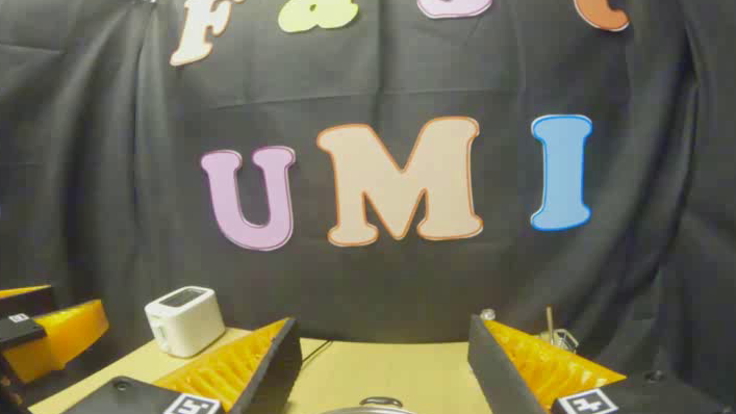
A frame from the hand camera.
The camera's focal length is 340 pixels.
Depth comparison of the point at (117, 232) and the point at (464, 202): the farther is the point at (117, 232).
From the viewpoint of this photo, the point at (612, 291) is 71 cm away.
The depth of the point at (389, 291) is 82 cm.
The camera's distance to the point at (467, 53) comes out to 69 cm.
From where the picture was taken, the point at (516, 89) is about 69 cm away.
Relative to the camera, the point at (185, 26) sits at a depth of 82 cm.
